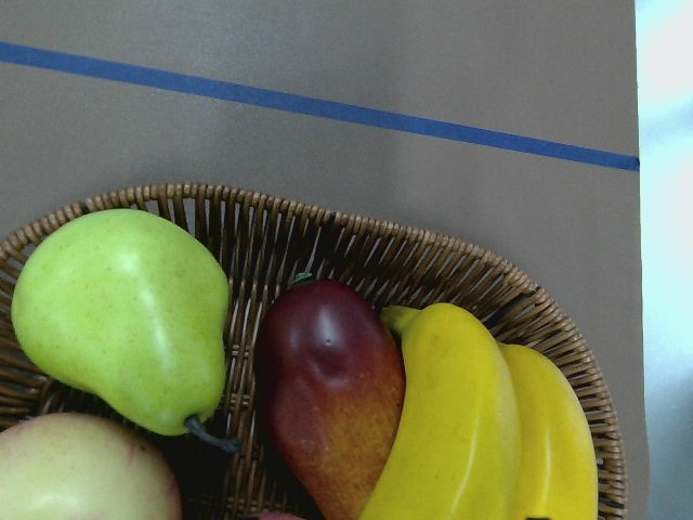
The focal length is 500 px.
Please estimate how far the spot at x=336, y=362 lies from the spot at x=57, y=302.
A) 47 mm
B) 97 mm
B

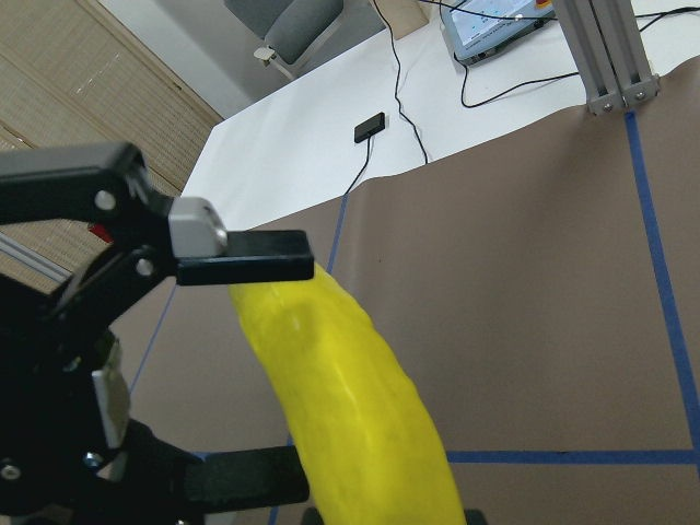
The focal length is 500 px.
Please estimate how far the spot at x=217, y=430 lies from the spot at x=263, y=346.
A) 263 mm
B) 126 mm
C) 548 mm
C

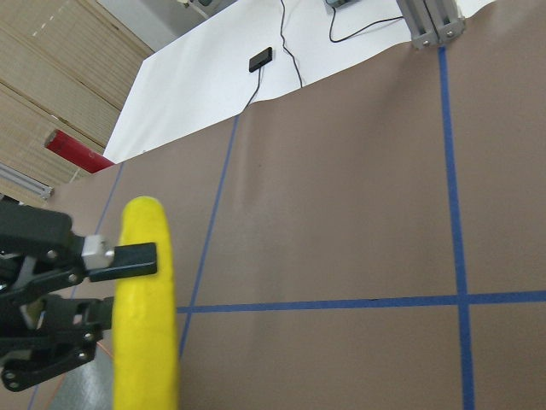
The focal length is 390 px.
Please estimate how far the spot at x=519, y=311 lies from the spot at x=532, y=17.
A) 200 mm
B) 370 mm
B

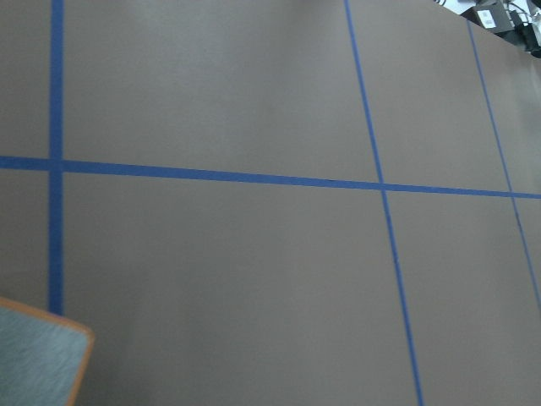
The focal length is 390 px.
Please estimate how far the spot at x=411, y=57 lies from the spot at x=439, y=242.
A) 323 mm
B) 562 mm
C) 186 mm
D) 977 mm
A

